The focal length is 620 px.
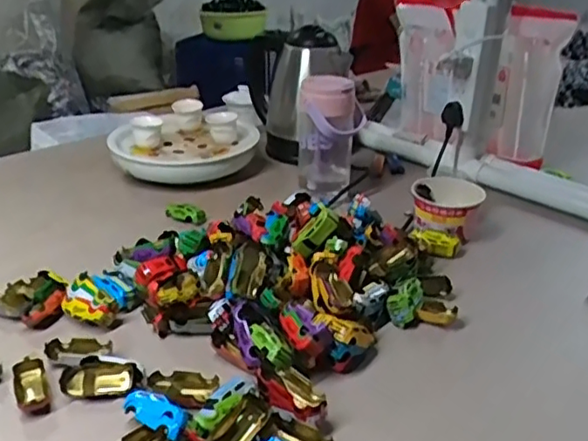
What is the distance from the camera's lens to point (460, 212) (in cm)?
78.9

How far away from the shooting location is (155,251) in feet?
2.323

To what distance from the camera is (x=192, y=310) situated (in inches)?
26.01

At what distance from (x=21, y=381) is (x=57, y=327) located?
8.2cm

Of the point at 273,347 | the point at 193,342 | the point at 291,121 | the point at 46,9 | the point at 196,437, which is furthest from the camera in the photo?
the point at 46,9

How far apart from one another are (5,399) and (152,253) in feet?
0.713

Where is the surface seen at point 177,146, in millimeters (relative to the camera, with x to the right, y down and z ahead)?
(-196, -124, 1039)

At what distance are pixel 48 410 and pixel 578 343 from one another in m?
0.548

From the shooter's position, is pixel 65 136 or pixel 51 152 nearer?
pixel 51 152

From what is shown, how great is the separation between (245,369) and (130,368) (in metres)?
0.110

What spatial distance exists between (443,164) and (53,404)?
0.715m

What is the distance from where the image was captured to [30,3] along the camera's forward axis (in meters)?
2.186

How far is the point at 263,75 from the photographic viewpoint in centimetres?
112.4

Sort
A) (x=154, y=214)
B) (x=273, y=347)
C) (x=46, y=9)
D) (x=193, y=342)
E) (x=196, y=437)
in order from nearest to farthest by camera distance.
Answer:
(x=196, y=437)
(x=273, y=347)
(x=193, y=342)
(x=154, y=214)
(x=46, y=9)

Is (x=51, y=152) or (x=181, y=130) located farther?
(x=181, y=130)

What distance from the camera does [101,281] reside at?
2.303 feet

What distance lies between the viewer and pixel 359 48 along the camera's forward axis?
1.879m

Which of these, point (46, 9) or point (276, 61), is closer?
point (276, 61)

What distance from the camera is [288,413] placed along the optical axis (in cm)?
52.8

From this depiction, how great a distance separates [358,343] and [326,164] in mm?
414

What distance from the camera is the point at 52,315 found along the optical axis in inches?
26.05

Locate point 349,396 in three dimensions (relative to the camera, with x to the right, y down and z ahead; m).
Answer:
(0.052, 0.165, 0.575)

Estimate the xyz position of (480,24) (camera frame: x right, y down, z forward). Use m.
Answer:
(0.271, -0.285, 0.899)
